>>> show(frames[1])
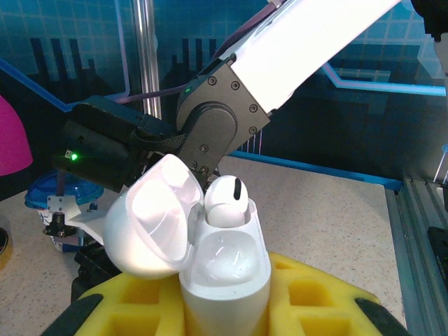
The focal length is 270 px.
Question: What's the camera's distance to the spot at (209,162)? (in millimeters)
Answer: 208 mm.

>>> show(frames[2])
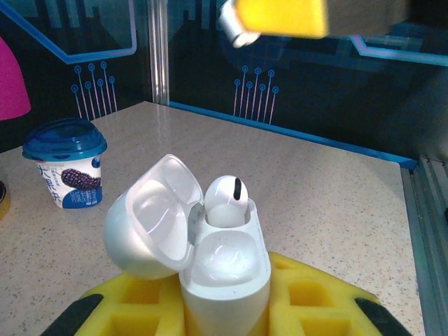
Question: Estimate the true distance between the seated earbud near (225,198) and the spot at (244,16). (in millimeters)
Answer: 84 mm.

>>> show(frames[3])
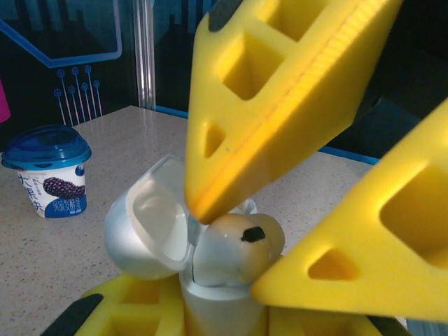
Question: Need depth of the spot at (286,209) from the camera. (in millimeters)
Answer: 444 mm.

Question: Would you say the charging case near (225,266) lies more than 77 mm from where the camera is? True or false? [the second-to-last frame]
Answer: False.

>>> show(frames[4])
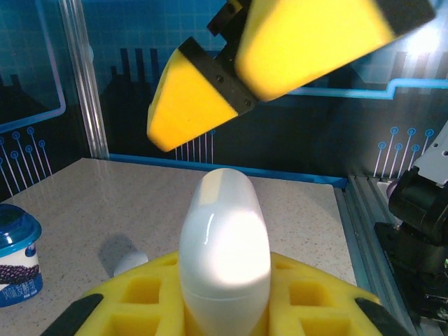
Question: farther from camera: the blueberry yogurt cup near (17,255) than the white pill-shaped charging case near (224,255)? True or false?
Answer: True.

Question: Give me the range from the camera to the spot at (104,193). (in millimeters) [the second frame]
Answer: 429 mm.

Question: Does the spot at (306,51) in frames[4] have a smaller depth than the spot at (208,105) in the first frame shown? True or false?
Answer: True.

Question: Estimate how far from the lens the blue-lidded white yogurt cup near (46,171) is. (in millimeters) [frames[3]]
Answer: 333 mm.

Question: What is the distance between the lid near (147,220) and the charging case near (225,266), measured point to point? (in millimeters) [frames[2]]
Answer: 20 mm.

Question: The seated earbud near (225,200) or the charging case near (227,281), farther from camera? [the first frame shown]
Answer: The seated earbud.

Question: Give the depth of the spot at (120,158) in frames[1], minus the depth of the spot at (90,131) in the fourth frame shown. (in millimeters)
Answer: -588 mm.

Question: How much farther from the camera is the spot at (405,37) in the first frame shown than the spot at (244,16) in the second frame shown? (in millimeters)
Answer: 436 mm.

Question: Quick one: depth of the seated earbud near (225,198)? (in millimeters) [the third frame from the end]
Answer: 88 mm.

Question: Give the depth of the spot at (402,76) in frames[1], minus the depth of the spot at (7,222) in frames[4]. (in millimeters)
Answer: 241 mm.

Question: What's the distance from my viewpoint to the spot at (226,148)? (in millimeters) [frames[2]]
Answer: 595 mm.

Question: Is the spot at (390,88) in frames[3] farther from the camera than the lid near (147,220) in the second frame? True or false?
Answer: True.

